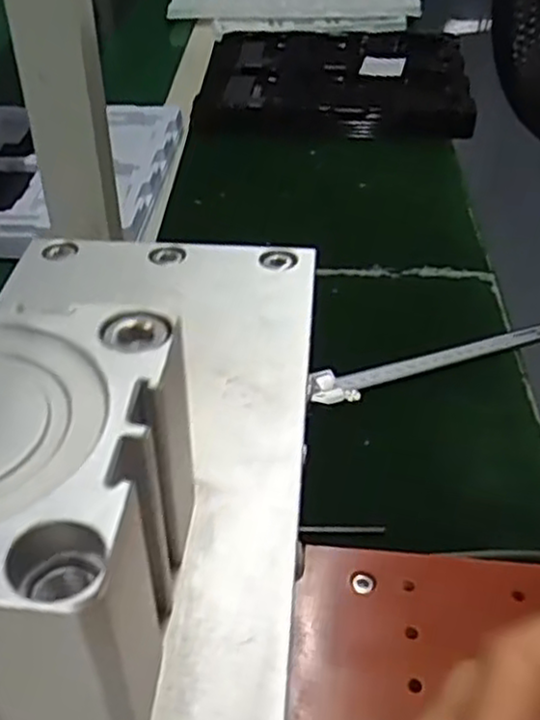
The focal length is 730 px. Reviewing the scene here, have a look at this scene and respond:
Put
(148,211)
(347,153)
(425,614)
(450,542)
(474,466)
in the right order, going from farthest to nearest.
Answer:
(347,153)
(148,211)
(474,466)
(450,542)
(425,614)

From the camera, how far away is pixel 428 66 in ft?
3.201

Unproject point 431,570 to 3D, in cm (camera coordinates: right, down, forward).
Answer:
(6.2, 8.1, 28.0)

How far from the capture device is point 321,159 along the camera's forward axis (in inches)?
32.33

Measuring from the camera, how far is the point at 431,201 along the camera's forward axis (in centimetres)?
75.0

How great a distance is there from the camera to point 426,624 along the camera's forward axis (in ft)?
0.861

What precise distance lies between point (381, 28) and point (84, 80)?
2.764 feet

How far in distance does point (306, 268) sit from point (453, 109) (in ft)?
2.485

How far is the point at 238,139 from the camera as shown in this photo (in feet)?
2.714

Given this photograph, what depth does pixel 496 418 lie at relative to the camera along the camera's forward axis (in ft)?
1.684

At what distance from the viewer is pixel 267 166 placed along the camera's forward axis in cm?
79.0

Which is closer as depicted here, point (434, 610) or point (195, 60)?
point (434, 610)

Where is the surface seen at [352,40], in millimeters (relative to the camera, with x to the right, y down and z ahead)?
(110, -434, 1063)

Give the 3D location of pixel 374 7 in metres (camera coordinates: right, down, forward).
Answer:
(0.155, -0.531, 1.183)

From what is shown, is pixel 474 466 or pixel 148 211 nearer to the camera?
pixel 474 466

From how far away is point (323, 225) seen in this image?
729mm

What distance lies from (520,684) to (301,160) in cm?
71.4

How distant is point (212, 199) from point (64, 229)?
274 mm

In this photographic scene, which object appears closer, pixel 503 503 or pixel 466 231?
pixel 503 503

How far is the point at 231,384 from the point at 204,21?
3.621 ft

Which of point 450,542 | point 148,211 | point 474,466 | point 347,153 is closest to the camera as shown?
point 450,542

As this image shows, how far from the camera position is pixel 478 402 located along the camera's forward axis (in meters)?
0.526

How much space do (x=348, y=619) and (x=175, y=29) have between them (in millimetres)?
1080
